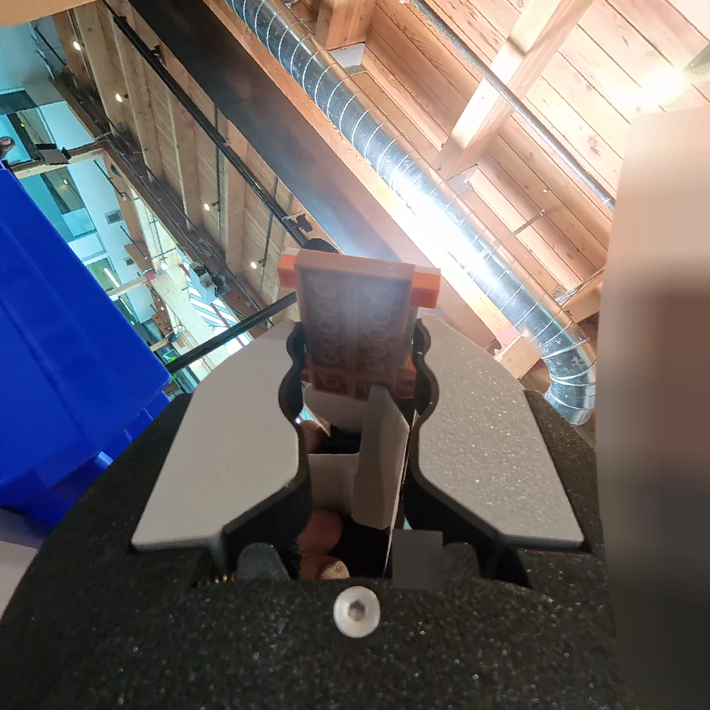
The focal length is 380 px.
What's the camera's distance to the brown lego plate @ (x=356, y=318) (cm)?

The brown lego plate @ (x=356, y=318) sits about 11.6cm away.

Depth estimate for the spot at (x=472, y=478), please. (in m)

It's roughly 0.071m from the lens.

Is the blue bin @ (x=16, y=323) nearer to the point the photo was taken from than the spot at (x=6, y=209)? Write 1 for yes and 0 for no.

1

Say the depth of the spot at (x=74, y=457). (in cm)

20.5cm, roughly.

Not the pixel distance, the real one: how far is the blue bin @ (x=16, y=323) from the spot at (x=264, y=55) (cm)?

About 347.6cm, straight-line.

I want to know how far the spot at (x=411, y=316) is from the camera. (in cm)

It's roughly 11.3cm from the lens.

